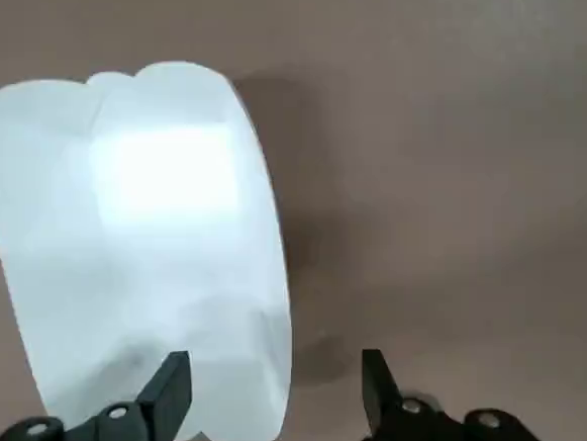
Estimate depth: the bare table at (461, 151). -> ~165 millimetres.
The spot at (55, 0) and the spot at (135, 415): which one is nearer to the camera? -> The spot at (135, 415).
Could you estimate how far the spot at (54, 415) is from the camera? -> ~150 millimetres.
How far away does the spot at (565, 409) sit from the point where this was shot? -> ~178 millimetres.
the spot at (12, 412) or the spot at (130, 148) nearer to camera -> The spot at (130, 148).
So how far away from us is the spot at (117, 365) in this picture? -> ~173 millimetres.
Straight-line distance, the bare table at (461, 151) to the spot at (135, 415)? -> ~152 millimetres.
